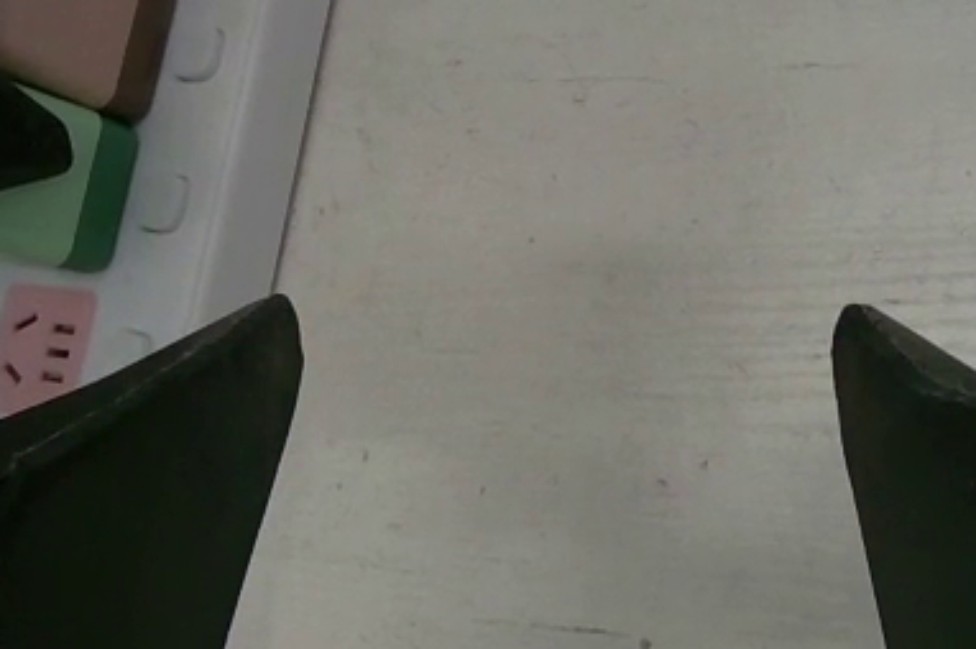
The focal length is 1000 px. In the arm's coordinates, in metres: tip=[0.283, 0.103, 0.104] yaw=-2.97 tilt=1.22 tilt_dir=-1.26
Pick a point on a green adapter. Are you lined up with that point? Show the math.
Green adapter: at (57, 221)
Spot straight below the gripper: (717, 401)
Offset right in the image: about -0.151 m
Offset up in the image: about 0.043 m
Image right, in the arm's axes = (cos(yaw), sin(yaw)) = (cos(-2.97), sin(-2.97)) = (-0.985, -0.171)
Image up, in the arm's axes = (-sin(yaw), cos(yaw)) = (0.171, -0.985)
Move = offset right * image right + offset up * image up = -0.151 * (-0.985, -0.171) + 0.043 * (0.171, -0.985) = (0.156, -0.017) m
Target = tip + move = (0.283, 0.103) + (0.156, -0.017) = (0.439, 0.086) m
Distance to move = sqrt(0.156^2 + (-0.017)^2) = 0.157 m
Lined up (within 0.02 m)? 0.157 >= 0.02, so no
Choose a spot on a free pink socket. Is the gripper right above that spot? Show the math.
Free pink socket: at (39, 343)
Spot straight below the gripper: (717, 401)
Offset right in the image: about -0.174 m
Offset up in the image: about 0.018 m
Image right, in the arm's axes = (cos(yaw), sin(yaw)) = (cos(-2.97), sin(-2.97)) = (-0.985, -0.171)
Image up, in the arm's axes = (-sin(yaw), cos(yaw)) = (0.171, -0.985)
Move = offset right * image right + offset up * image up = -0.174 * (-0.985, -0.171) + 0.018 * (0.171, -0.985) = (0.174, 0.012) m
Target = tip + move = (0.283, 0.103) + (0.174, 0.012) = (0.457, 0.115) m
Distance to move = sqrt(0.174^2 + 0.012^2) = 0.174 m
Lined up (within 0.02 m)? 0.174 >= 0.02, so no
